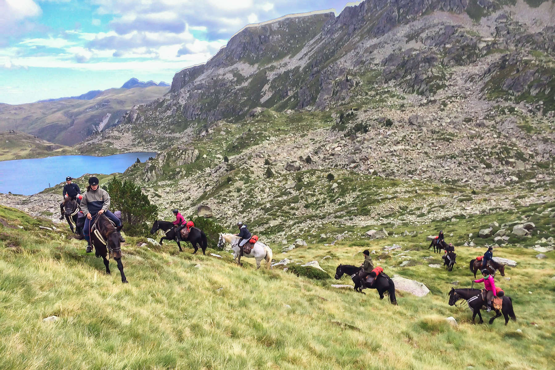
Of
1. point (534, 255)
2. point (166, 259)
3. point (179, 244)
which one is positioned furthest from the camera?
point (534, 255)

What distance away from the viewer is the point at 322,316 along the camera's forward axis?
10836 millimetres

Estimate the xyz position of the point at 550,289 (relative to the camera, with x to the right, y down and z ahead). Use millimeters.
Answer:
(16849, 6441, 16953)

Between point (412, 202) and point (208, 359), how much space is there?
4262cm

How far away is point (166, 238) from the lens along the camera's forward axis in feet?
62.1

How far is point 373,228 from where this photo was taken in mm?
37469

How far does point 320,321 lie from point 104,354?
733 cm

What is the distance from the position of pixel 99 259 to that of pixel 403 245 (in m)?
28.0

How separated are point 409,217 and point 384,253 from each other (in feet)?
44.2

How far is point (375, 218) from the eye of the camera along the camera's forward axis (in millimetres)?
40156

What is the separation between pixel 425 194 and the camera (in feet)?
142

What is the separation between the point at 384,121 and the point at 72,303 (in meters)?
83.0

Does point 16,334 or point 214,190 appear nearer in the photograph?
point 16,334

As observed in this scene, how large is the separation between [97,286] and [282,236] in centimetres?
3425

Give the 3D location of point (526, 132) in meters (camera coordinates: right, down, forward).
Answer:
(53.47, -11.36, 59.00)

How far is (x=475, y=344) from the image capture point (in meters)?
10.7

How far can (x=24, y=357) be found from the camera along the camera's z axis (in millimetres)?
3807

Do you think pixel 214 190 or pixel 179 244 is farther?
pixel 214 190

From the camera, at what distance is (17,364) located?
11.7 ft

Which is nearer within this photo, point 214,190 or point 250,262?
point 250,262

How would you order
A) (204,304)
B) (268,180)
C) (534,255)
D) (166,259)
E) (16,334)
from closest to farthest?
(16,334)
(204,304)
(166,259)
(534,255)
(268,180)

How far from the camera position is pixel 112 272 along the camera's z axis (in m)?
10.2

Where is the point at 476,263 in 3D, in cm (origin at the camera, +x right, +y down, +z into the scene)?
(1464, 580, 2023)
